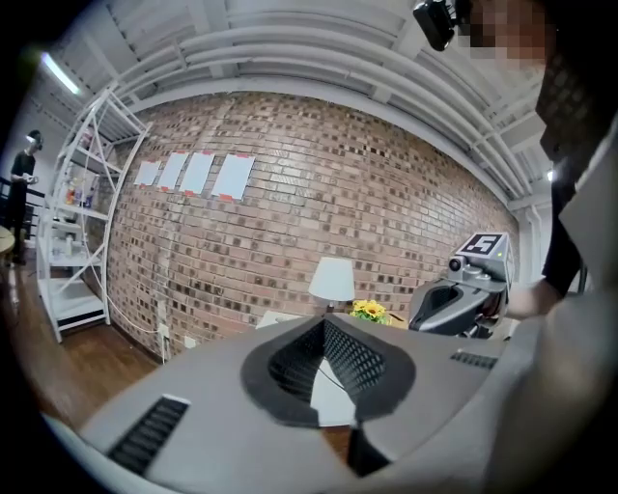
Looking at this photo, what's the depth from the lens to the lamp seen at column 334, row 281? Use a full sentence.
The depth of the lamp seen at column 334, row 281 is 0.584 metres.
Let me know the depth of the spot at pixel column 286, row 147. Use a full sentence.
The spot at pixel column 286, row 147 appears at a camera distance of 0.856 metres.
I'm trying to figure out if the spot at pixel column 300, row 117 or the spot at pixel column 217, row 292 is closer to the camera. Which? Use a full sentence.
Of the spot at pixel column 217, row 292 and the spot at pixel column 300, row 117, the one nearer the lens is the spot at pixel column 217, row 292.
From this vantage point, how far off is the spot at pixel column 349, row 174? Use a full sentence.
In this image, the depth of the spot at pixel column 349, row 174 is roughly 0.896 metres.
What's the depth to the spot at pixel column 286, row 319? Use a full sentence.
Along the camera's viewing axis, the spot at pixel column 286, row 319 is 0.694 metres out.
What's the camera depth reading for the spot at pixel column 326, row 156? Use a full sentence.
The spot at pixel column 326, row 156 lies at roughly 0.886 metres from the camera.
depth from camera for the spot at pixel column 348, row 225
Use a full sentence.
From the look of it, the spot at pixel column 348, row 225 is 0.865 metres from the camera.
